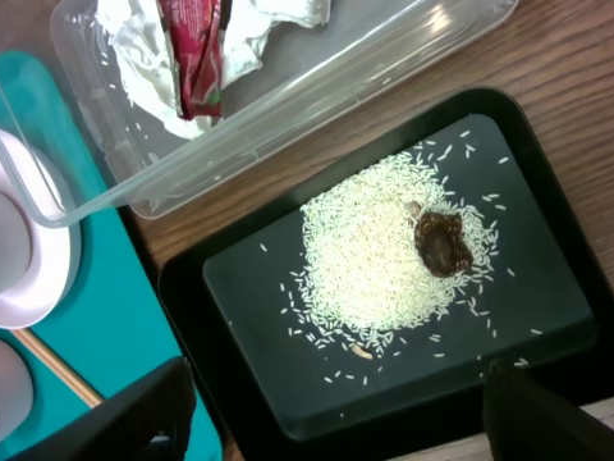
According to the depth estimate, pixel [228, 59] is 285 millimeters from the camera.
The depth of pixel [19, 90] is 374 millimeters.
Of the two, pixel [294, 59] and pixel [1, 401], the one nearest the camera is pixel [294, 59].
